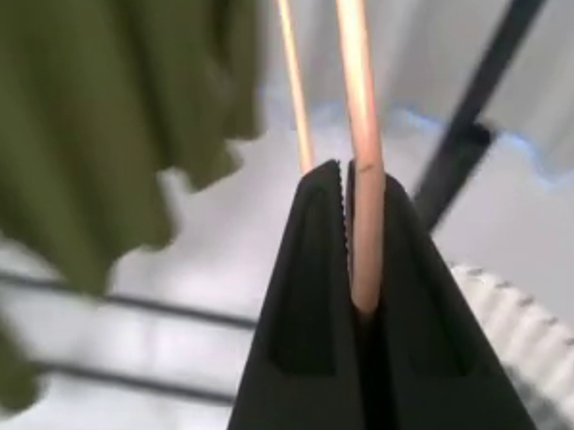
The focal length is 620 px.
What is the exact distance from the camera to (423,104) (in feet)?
4.234

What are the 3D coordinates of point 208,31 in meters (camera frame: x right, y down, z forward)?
(-0.073, -0.169, 0.565)

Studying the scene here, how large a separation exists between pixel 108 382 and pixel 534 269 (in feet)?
2.805

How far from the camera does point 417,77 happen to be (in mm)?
1222

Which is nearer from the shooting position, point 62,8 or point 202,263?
point 62,8

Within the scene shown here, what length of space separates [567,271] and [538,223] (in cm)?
11.7

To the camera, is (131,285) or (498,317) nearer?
(498,317)

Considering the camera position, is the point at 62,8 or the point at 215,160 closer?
the point at 62,8

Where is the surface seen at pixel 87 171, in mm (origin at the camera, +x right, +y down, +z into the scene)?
(-184, -40, 569)

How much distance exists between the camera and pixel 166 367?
3.576 feet

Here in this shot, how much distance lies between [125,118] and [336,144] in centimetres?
86.8

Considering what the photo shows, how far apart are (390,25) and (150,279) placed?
2.096ft

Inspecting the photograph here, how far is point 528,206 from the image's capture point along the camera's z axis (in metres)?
1.338

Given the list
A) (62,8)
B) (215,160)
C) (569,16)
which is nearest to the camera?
(62,8)

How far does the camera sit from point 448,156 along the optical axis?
517 millimetres

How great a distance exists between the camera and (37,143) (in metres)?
0.487

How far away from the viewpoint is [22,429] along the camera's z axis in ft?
3.352

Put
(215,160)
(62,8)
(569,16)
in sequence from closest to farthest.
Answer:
(62,8) < (215,160) < (569,16)

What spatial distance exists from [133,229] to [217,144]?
0.128 meters

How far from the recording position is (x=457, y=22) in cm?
107.8

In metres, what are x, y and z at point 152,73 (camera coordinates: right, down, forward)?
(-0.120, -0.126, 0.547)

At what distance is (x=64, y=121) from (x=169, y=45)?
0.110 meters

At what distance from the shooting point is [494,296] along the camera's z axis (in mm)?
748
